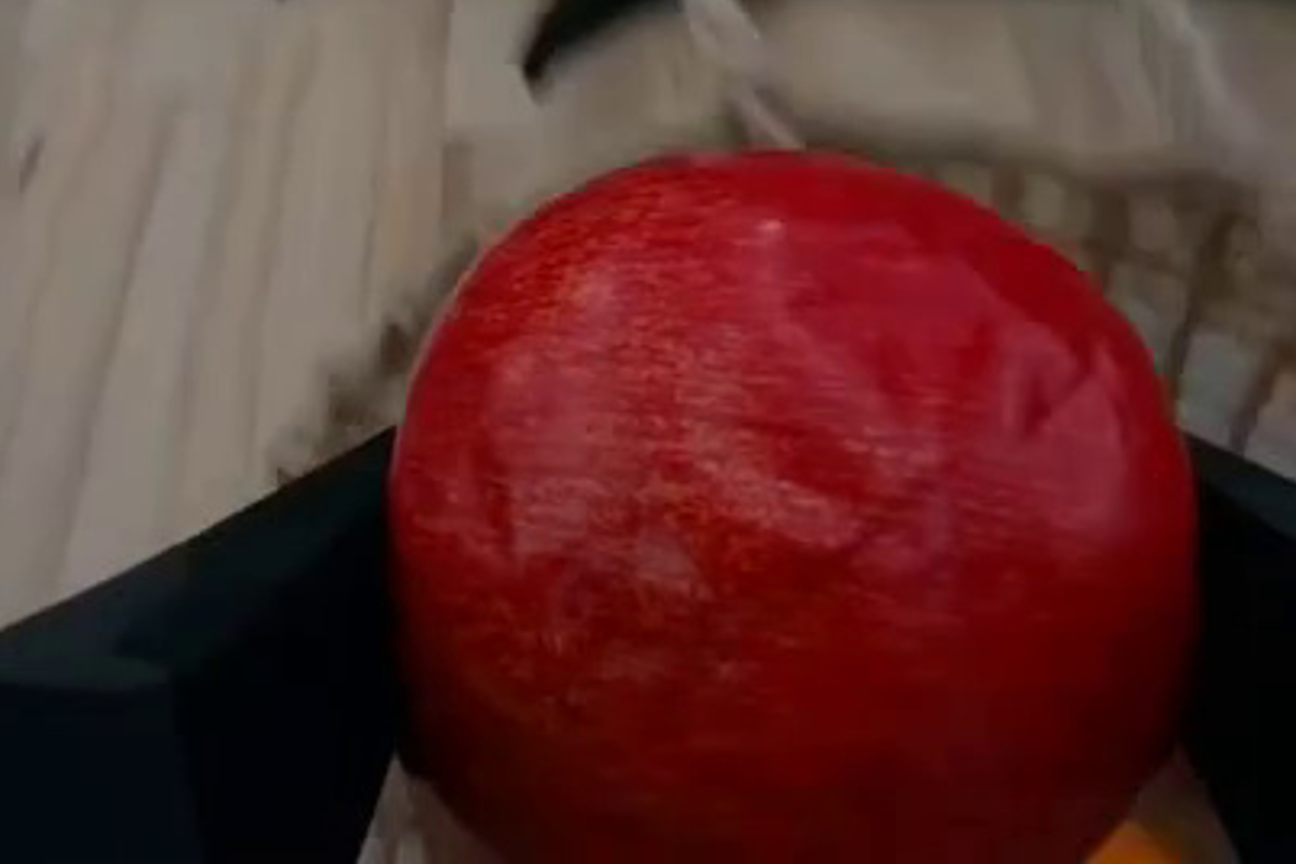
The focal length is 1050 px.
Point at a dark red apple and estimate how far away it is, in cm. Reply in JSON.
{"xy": [794, 478], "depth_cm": 7.7}
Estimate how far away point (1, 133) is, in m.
0.418
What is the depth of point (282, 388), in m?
0.379
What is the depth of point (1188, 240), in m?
0.223
